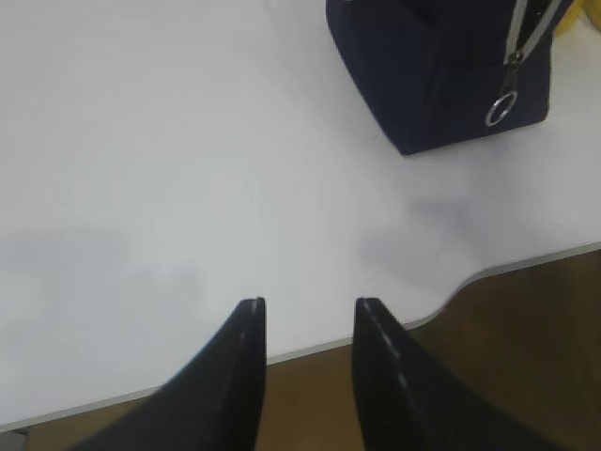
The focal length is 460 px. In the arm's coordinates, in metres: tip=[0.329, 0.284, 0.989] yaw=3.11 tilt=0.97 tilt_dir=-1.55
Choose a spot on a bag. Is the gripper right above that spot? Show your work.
Bag: pixel (445, 70)
Going straight down, the gripper lands at: (325, 449)
Gap right in the picture ≈ 0.089 m
Gap up in the picture ≈ 0.228 m
Picture right, in the arm's axes = (cos(yaw), sin(yaw)) = (cos(3.11), sin(3.11)) = (-1.000, 0.032)
Picture up, in the arm's axes = (-sin(yaw), cos(yaw)) = (-0.032, -1.000)
Move = gap right × picture right + gap up × picture up = 0.089 × (-1.000, 0.032) + 0.228 × (-0.032, -1.000) = (-0.096, -0.225) m
Target = tip + move = (0.329, 0.284) + (-0.096, -0.225) = (0.233, 0.059) m
Distance to move = √((-0.096)² + (-0.225)²) = 0.245 m
Lined up (within 0.02 m)? 0.245 ≥ 0.02, so no
